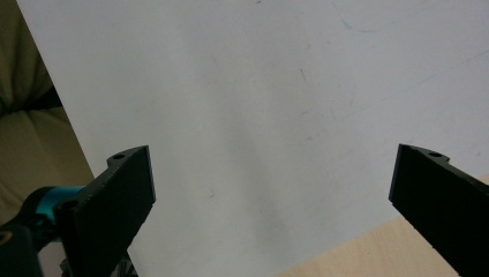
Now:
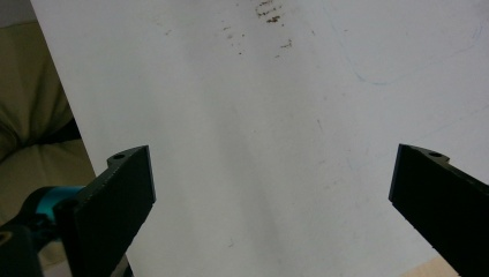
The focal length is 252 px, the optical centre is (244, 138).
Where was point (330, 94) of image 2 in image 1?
[314, 42]
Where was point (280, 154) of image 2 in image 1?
[262, 104]
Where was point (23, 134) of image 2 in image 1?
[7, 98]
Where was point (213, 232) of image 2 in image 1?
[194, 183]
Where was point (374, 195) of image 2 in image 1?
[357, 146]
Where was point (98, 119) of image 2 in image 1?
[73, 69]
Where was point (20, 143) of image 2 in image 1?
[5, 108]
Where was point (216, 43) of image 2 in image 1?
out of view
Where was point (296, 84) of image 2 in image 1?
[279, 32]
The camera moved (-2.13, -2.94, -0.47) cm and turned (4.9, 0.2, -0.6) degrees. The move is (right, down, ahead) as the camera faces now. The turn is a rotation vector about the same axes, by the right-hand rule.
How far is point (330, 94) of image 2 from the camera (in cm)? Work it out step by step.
In image 1: (314, 42)
Lens distortion: small
Without the rotation = (314, 42) rotated by (-4.9, -0.2, 0.6) degrees = (312, 67)
Parallax in y = 67 - 94 = -27 px
Pixels from centre = 67 - 138 = -71 px
Depth = (focal length * move down - pixels from centre * move ahead) / parallax = (252 * (-2.94) - (-71) * (-0.47)) / (-27) = (-740.88 - 33.37) / (-27) = -774.25 / (-27) = 28.7 cm
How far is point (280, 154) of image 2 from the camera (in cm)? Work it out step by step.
In image 1: (262, 104)
Lens distortion: small
Without the rotation = (262, 104) rotated by (-4.9, -0.2, 0.6) degrees = (261, 126)
Parallax in y = 126 - 154 = -28 px
Pixels from centre = 126 - 138 = -12 px
Depth = (focal length * move down - pixels from centre * move ahead) / parallax = (252 * (-2.94) - (-12) * (-0.47)) / (-28) = (-740.88 - 5.64) / (-28) = -746.52 / (-28) = 26.7 cm
